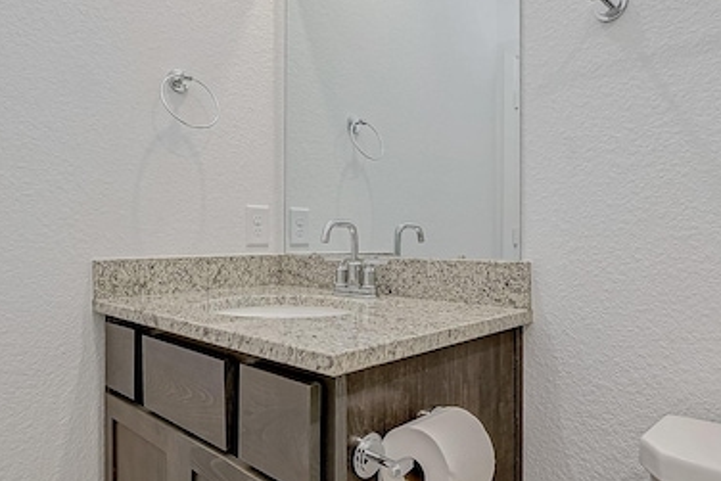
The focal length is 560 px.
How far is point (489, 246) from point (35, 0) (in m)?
1.11

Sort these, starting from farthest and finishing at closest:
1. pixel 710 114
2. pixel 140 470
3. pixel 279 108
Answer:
pixel 279 108, pixel 140 470, pixel 710 114

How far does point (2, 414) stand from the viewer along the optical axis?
123 centimetres

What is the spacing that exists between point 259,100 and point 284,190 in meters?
0.27

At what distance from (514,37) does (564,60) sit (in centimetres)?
13

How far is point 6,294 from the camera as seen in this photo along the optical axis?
121cm

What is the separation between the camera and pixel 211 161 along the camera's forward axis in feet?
4.91

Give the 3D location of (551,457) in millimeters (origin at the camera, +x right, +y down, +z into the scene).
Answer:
(364, 405, 1090)

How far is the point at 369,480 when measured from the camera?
83 centimetres

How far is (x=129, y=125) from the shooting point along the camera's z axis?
134 centimetres

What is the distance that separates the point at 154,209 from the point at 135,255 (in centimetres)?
12

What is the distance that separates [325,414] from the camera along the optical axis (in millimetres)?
807

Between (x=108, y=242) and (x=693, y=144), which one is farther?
(x=108, y=242)

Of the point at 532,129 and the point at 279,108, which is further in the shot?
the point at 279,108

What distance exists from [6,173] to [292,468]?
861 millimetres

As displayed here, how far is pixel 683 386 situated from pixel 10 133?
136 cm

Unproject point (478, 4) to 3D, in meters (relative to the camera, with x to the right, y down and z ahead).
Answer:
(0.26, -0.52, 1.18)

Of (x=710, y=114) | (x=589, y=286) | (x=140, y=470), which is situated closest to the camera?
(x=710, y=114)

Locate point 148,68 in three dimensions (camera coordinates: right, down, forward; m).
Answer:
(-0.52, -0.43, 1.36)

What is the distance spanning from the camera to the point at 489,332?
1019mm

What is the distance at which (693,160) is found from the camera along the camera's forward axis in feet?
2.86

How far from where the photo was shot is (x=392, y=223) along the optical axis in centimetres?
143

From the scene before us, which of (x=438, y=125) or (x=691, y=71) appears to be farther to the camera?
(x=438, y=125)
